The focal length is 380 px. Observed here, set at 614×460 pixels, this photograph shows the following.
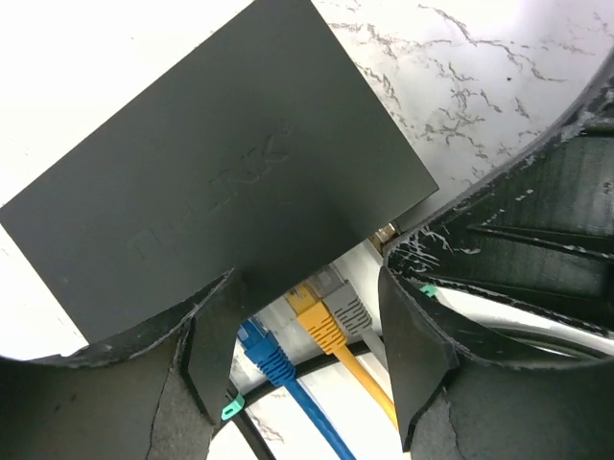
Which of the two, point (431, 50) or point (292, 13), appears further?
point (431, 50)

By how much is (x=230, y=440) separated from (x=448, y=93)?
0.20 meters

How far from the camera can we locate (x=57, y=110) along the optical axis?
0.585 ft

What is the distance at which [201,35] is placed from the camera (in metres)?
0.17

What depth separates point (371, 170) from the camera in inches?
5.65

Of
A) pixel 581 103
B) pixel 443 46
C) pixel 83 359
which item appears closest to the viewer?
pixel 83 359

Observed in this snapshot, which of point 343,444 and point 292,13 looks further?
point 343,444

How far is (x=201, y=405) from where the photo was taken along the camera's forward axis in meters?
0.10

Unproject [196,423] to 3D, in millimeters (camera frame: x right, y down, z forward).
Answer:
(-28, 47, 91)

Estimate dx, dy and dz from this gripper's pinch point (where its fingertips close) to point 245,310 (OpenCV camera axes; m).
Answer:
(-0.026, 0.013, 0.003)

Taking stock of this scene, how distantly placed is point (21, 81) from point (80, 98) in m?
0.03

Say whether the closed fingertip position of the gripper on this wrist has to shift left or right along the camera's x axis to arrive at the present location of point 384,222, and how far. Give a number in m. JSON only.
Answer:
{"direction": "right", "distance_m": 0.029}

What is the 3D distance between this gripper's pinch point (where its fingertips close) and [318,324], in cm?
2.5

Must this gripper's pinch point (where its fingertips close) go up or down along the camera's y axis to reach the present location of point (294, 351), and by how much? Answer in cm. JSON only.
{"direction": "down", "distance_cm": 3.9}

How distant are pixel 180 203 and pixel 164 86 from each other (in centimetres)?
4.7

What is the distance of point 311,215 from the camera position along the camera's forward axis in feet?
0.48

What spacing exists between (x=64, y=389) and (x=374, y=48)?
0.17 metres

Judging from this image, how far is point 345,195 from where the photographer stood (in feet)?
0.48

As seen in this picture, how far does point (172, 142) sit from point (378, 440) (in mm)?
166

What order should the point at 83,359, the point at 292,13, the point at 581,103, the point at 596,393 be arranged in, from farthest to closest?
the point at 292,13
the point at 581,103
the point at 83,359
the point at 596,393

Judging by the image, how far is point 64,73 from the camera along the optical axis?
0.578 ft

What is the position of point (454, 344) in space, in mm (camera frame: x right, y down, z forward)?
(29, 23, 77)

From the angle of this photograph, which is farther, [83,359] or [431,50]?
[431,50]

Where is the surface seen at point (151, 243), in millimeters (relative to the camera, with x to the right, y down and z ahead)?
(-66, 5, 153)

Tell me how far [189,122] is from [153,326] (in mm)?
89

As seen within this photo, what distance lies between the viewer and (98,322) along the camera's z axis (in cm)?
15.8

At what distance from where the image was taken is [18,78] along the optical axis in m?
0.18
